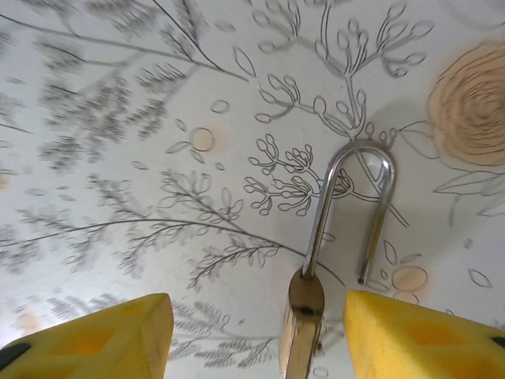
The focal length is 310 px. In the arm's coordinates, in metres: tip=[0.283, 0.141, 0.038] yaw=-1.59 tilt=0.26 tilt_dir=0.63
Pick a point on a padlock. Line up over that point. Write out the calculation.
Padlock: pixel (301, 320)
Going straight down, the gripper lands at: (269, 260)
Error right in the image: about 0.013 m
Error up in the image: about -0.009 m
Image right, in the arm's axes = (cos(yaw), sin(yaw)) = (cos(-1.59), sin(-1.59)) = (-0.019, -1.000)
Image up, in the arm's axes = (-sin(yaw), cos(yaw)) = (1.000, -0.019)
Move = error right * image right + error up * image up = 0.013 * (-0.019, -1.000) + (-0.009) * (1.000, -0.019) = (-0.009, -0.013) m
Target = tip + move = (0.283, 0.141) + (-0.009, -0.013) = (0.274, 0.128) m
Distance to move = sqrt((-0.009)^2 + (-0.013)^2) = 0.016 m
Lined up before the move (within 0.02 m)? 0.016 < 0.02, so yes
